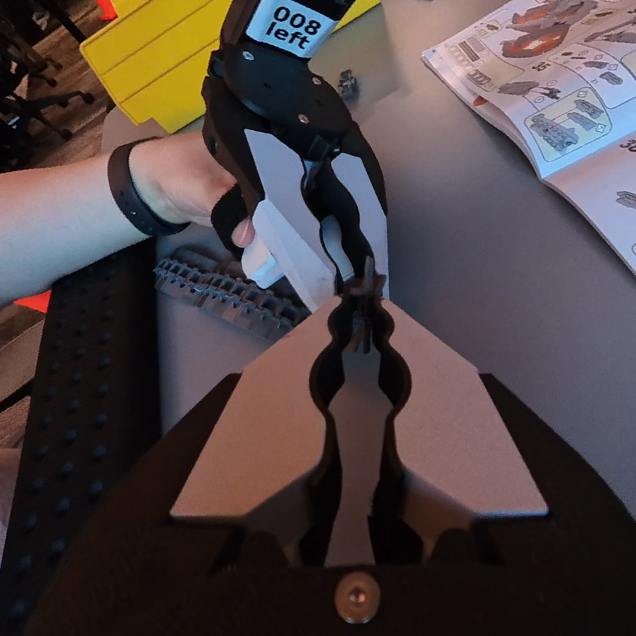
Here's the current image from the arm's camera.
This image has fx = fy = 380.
I'm checking: the surface at (144, 174) further than 4 inches from the camera? Yes or no? Answer: yes
What's the depth of the grey table seen at (500, 320) in this frame, in inches? Roughly is fine. Answer: The camera is 7 inches from the grey table seen at (500, 320).
Need depth of the yellow bin seen at (185, 5) from the camera. (Unit: inches) Roughly is fine. Answer: It's roughly 14 inches from the lens.
Camera-to-surface at (222, 481) range, in inches? Roughly is fine. Answer: 3 inches.
I want to know how far the surface at (493, 157) is from the camera. (Unit: inches) Roughly is fine. Answer: 9 inches.
Depth of the surface at (127, 36) from the viewer, in inches? Roughly is fine. Answer: Roughly 15 inches.
